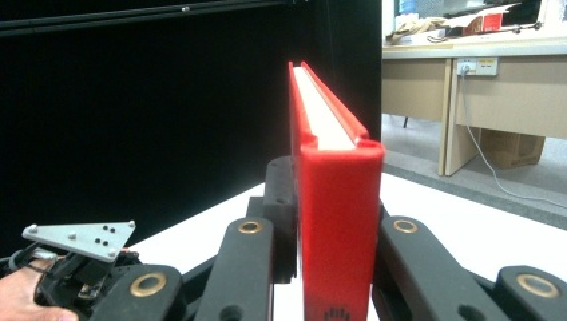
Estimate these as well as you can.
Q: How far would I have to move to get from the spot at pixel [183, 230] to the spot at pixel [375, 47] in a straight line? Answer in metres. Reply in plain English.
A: The distance of the spot at pixel [183, 230] from the spot at pixel [375, 47] is about 1.2 m.
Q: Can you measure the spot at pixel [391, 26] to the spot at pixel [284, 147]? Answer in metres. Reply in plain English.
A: Taking depth into account, the spot at pixel [391, 26] and the spot at pixel [284, 147] are 1.0 m apart.
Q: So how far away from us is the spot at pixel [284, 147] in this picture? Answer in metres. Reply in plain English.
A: The z-distance from the camera to the spot at pixel [284, 147] is 1.5 m.
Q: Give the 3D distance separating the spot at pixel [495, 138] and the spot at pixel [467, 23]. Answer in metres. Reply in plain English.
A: From the spot at pixel [495, 138] to the spot at pixel [467, 23] it is 0.7 m.
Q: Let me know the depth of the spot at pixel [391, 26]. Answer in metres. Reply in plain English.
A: From the viewpoint of this photo, the spot at pixel [391, 26] is 1.7 m away.
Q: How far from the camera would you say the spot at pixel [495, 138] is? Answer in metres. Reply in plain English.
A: The estimated depth of the spot at pixel [495, 138] from the camera is 1.7 m.
